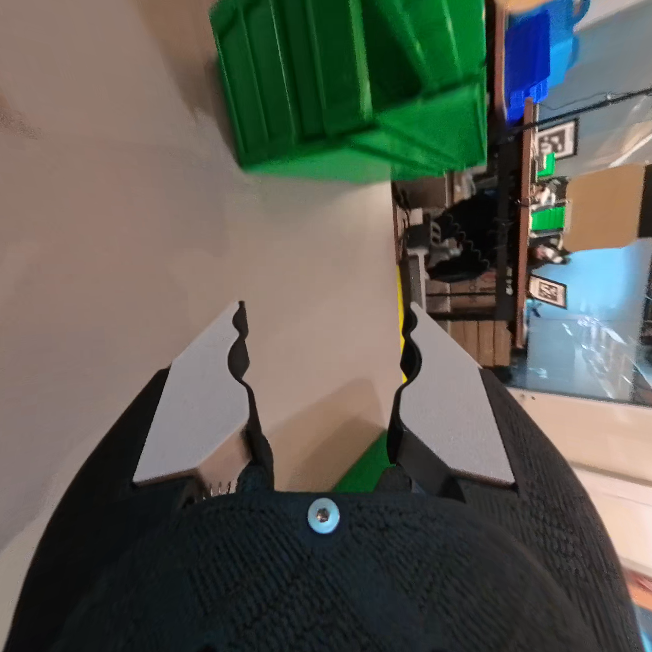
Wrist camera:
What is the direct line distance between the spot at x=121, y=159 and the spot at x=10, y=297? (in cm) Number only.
9.8
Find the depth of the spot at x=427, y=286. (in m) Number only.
3.024
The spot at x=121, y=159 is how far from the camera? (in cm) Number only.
16.6
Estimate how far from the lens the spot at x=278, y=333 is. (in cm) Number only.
27.6
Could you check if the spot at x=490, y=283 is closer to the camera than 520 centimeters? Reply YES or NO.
YES.
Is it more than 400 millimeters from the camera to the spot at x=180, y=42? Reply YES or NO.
NO.
